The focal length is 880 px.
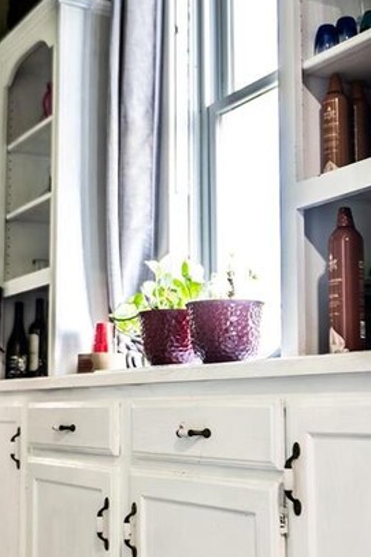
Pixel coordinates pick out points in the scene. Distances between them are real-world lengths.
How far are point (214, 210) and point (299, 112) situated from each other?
875 millimetres

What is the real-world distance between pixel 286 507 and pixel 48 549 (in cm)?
99

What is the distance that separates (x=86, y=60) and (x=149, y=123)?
0.40 m

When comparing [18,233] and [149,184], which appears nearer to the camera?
[149,184]

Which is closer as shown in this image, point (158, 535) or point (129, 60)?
point (158, 535)

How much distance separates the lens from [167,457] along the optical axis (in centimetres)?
184

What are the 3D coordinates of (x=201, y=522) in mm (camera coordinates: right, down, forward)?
(32, 481, 1712)

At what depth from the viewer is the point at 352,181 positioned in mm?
1710

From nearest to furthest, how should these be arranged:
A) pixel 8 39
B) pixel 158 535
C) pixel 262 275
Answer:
pixel 158 535
pixel 262 275
pixel 8 39

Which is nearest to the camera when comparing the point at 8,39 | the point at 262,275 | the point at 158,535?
the point at 158,535

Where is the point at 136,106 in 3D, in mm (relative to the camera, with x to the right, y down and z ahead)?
(-150, -513, 2658)

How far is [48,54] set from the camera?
319 centimetres

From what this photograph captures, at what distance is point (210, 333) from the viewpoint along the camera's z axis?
198cm

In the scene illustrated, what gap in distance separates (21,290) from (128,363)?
0.65 metres

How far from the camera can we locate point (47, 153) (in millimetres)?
3264

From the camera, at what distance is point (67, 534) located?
2.19m

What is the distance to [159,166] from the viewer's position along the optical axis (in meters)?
2.73

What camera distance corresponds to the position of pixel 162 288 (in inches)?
87.7

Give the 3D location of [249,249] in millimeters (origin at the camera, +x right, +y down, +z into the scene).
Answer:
(181, -80, 2545)

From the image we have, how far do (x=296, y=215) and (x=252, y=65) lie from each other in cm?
102

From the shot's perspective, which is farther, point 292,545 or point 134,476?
point 134,476

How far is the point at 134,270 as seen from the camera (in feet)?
8.58

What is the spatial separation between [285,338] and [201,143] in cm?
114
